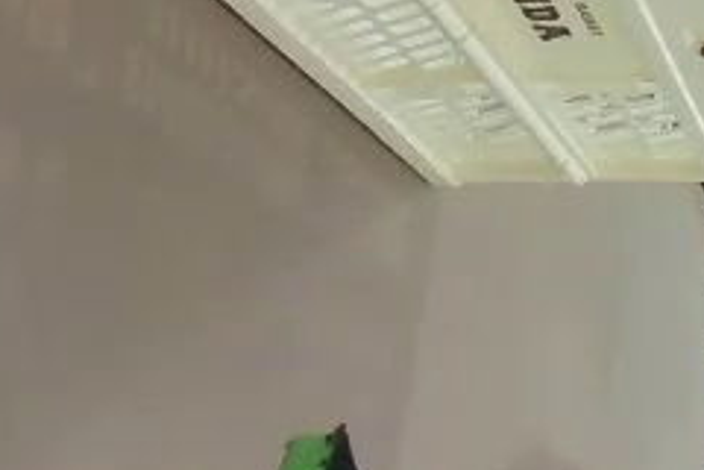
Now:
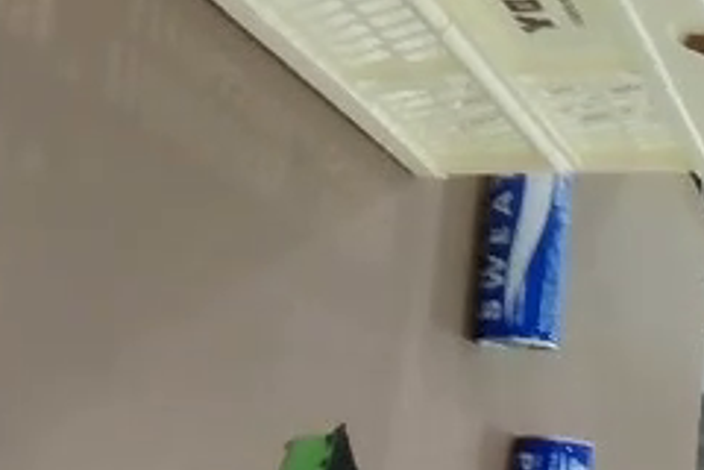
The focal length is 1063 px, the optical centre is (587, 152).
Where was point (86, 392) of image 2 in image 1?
[101, 397]
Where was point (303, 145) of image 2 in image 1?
[317, 152]
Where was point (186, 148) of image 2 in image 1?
[201, 154]
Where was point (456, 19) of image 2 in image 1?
[471, 26]
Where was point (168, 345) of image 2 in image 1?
[183, 351]
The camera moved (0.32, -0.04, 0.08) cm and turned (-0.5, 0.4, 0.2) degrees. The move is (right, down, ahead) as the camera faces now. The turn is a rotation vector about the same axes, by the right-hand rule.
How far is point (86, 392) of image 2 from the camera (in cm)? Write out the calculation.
Match in image 1: (101, 397)
Lens distortion: too large to triangulate
Depth ≈ 33.9 cm
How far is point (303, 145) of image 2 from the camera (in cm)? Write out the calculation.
Match in image 1: (317, 152)
Lens distortion: small
Corrected for the turn = (317, 152) rotated by (0.5, -0.4, -0.2) degrees = (309, 144)
Shift in x = 309 − 303 = 6 px, too small to triangulate
Depth ≈ 47.7 cm
